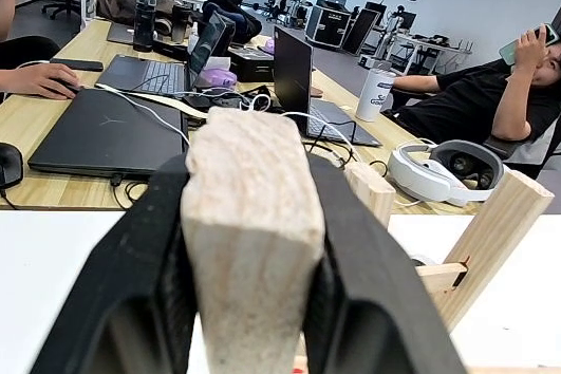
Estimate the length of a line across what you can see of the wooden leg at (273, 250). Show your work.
Real span ≈ 2.6 cm
Edge pixels: (187, 250), (322, 250)
Span in pixels = 322 − 187 = 135 px
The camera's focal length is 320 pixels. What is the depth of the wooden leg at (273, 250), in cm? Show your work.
Distance = focal length × real span ÷ span in pixels = 320 × 2.6 ÷ 135 = 6.2 cm
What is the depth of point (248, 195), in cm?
6.5
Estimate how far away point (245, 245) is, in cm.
6.1
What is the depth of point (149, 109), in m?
0.772
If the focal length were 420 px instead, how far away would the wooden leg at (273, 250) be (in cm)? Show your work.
Distance = focal length × real span ÷ span in pixels = 420 × 2.6 ÷ 135 = 8.1 cm
